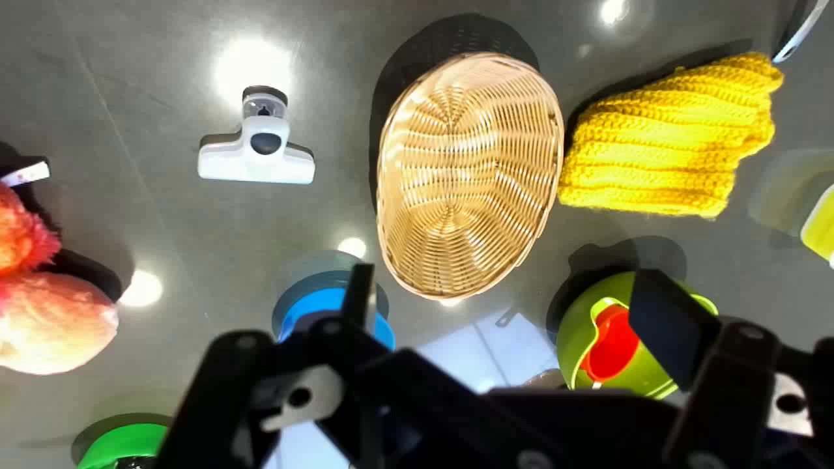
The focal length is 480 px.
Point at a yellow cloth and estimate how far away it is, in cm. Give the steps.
Location: (671, 139)
Endpoints: (663, 215), (677, 66)
Size in pixels = √((677 − 663)² + (215 − 66)²) = 150 px
Physical size ≈ 13.7 cm
Distance from the camera = focal length × physical size ÷ size in pixels = 480 × 13.7 ÷ 150 = 43.8 cm
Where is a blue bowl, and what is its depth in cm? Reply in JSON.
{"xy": [319, 301], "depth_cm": 46.1}
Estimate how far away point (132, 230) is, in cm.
39.0
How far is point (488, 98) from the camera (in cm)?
40.1
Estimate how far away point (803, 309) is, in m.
0.766
